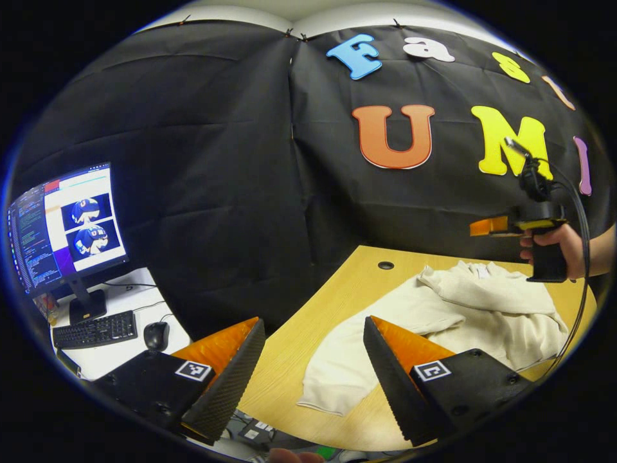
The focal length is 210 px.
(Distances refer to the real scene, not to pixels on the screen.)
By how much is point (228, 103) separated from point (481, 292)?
101.5 centimetres

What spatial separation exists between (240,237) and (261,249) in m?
0.102

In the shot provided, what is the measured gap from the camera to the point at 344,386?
21.2 cm

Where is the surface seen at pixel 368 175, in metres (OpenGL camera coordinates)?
(0.221, 0.239, -0.714)

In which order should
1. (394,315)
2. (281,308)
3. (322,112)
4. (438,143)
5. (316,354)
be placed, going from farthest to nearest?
(281,308)
(322,112)
(438,143)
(394,315)
(316,354)

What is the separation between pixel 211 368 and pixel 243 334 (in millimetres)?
48

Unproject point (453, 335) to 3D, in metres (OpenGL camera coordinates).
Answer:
(0.258, -0.214, -0.255)

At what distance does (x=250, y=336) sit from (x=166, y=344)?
1.025 ft

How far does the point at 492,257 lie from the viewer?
21.47 inches

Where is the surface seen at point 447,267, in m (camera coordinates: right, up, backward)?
(0.451, -0.134, -0.552)

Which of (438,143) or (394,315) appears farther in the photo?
(438,143)

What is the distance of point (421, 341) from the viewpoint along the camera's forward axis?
3.56 inches

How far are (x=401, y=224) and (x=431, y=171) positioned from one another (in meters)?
0.251

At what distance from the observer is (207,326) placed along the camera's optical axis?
708 millimetres

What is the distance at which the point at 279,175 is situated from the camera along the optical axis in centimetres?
76.7

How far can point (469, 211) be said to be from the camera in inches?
21.99

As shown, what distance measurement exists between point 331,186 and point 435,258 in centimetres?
51.0

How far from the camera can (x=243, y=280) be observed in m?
0.765

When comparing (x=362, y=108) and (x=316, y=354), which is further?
(x=362, y=108)

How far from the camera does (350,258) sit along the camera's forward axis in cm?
64.0

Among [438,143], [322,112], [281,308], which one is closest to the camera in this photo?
[438,143]

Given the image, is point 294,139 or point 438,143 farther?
point 294,139

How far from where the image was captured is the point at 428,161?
0.592m
